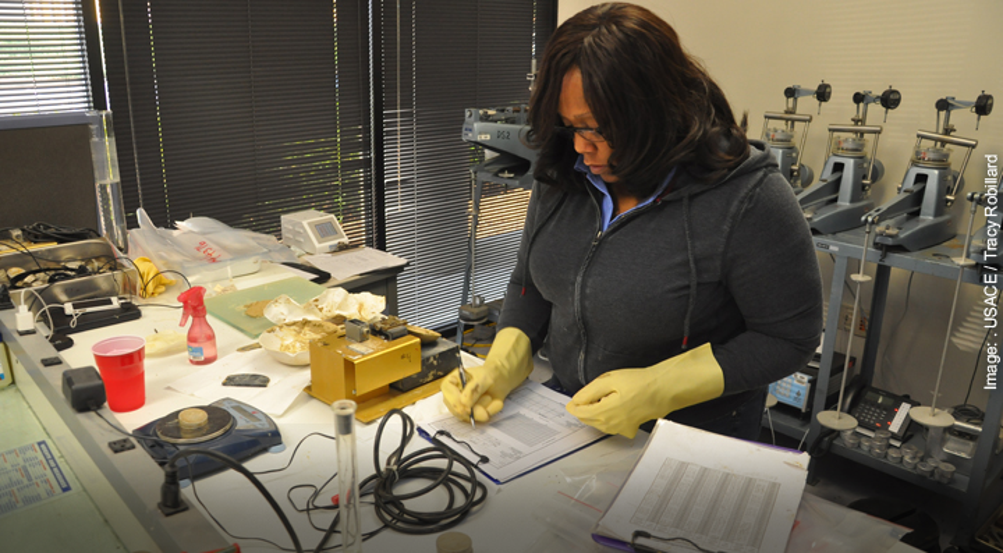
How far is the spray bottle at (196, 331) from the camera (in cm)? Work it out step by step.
Edge pixels: (188, 288), (204, 364)
Actual span: about 16.6 cm
Span in the image = sqrt((204 - 188)^2 + (364 - 288)^2) = 78 px
Focal length: about 730 px
Depth = focal length * actual span / span in the image = 730 * 16.6 / 78 = 155.4 cm
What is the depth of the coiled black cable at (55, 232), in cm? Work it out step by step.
Edge pixels: (21, 232), (100, 235)
Actual span: about 21.6 cm
Span in the image = sqrt((100 - 21)^2 + (235 - 232)^2) = 79 px
Depth = focal length * actual span / span in the image = 730 * 21.6 / 79 = 199.6 cm
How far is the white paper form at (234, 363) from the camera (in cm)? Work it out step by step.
Edge pixels: (175, 380), (290, 406)
Actual span: about 23.9 cm
Span in the image = sqrt((290 - 175)^2 + (406 - 380)^2) = 118 px
Depth = focal length * actual span / span in the image = 730 * 23.9 / 118 = 147.9 cm
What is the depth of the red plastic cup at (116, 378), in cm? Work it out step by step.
Edge pixels: (118, 336), (118, 412)
Actual span: about 14.0 cm
Span in the image = 412 - 336 = 76 px
Depth = focal length * actual span / span in the image = 730 * 14.0 / 76 = 134.5 cm
